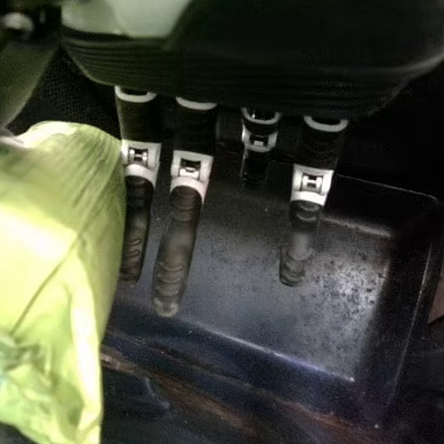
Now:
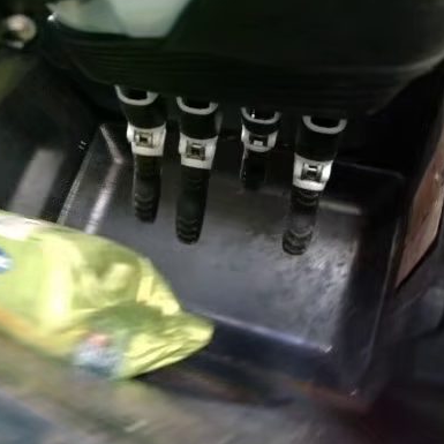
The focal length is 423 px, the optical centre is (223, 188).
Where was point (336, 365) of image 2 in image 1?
[358, 396]
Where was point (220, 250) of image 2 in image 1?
[244, 270]
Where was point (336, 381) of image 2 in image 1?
[358, 413]
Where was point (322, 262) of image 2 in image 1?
[350, 287]
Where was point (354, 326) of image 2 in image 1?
[380, 357]
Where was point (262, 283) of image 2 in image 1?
[286, 306]
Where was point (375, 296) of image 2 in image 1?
[403, 327]
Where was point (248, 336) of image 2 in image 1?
[269, 361]
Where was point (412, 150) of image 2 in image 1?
out of view
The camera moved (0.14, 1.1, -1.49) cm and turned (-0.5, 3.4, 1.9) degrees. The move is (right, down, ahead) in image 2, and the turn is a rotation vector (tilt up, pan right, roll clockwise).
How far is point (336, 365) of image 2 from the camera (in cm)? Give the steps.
In image 1: (358, 396)
Lens distortion: too large to triangulate
Depth ≈ 28.7 cm
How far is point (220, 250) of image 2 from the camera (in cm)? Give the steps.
In image 1: (244, 270)
Lens distortion: small
Without the rotation = (244, 270) rotated by (0.5, -3.4, -1.9) degrees = (222, 266)
Disparity in y = 266 - 250 = 16 px
Pixels from centre = 266 - 188 = 78 px
Depth = (focal length * move down - pixels from centre * move ahead) / disparity = (423 * 1.1 - 78 * (-1.49)) / 16 = (465.3 - (-116.22)) / 16 = 581.52 / 16 = 36.3 cm
